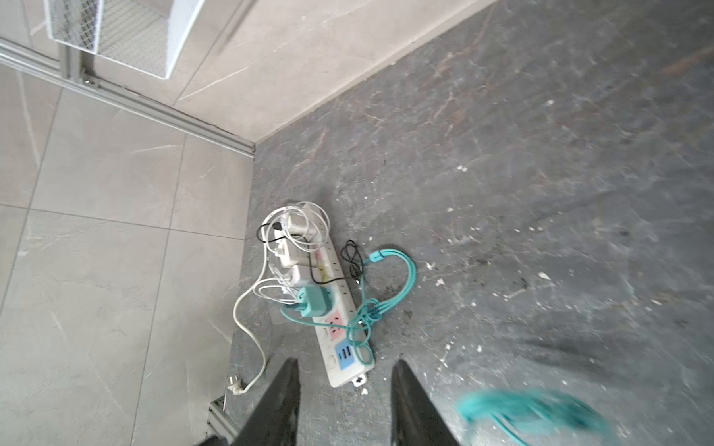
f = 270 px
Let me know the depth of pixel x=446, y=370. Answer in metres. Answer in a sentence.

The z-distance from the camera to pixel x=446, y=370 is 0.333 m.

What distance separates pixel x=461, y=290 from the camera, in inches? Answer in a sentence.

Seen from the camera, pixel x=461, y=290 lies at a depth of 13.2 in.

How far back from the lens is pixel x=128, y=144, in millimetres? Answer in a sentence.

From the viewpoint of this photo, pixel x=128, y=144 is 650 mm away.

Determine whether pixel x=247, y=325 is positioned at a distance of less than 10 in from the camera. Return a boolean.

False

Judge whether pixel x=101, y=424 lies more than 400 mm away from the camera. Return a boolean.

True

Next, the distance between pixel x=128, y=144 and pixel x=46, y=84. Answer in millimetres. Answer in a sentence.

distance from pixel x=128, y=144 to pixel x=46, y=84 is roughly 172 mm

